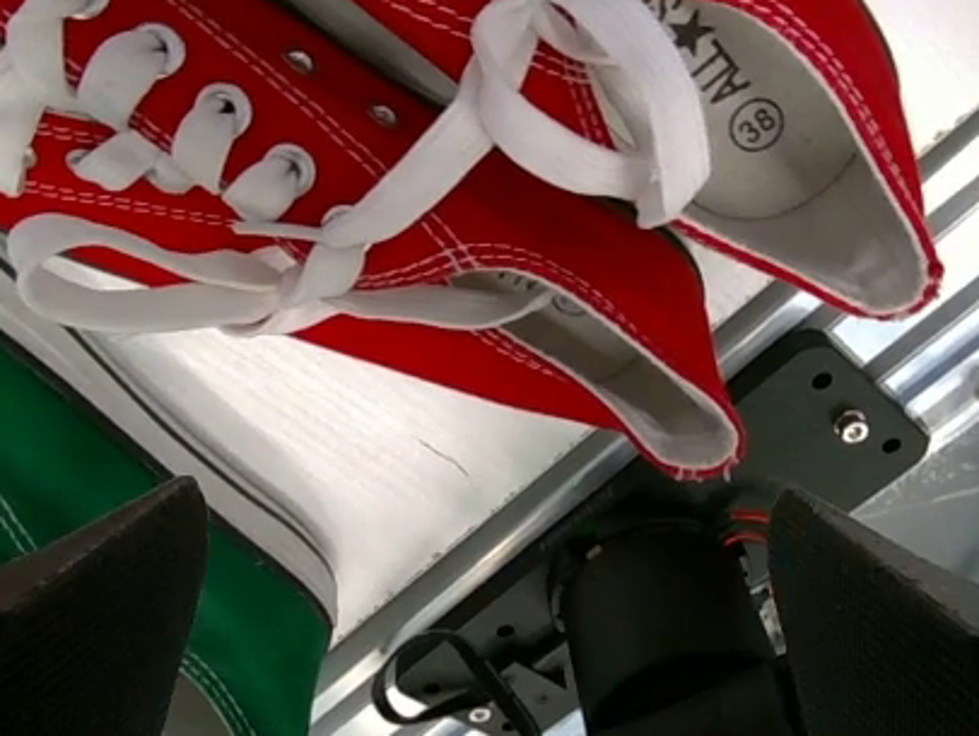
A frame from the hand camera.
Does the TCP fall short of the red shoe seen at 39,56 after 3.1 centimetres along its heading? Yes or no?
Yes
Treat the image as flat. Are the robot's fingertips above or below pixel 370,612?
Above
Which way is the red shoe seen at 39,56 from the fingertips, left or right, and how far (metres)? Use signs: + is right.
-0.080
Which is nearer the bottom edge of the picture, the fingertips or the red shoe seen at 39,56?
The fingertips
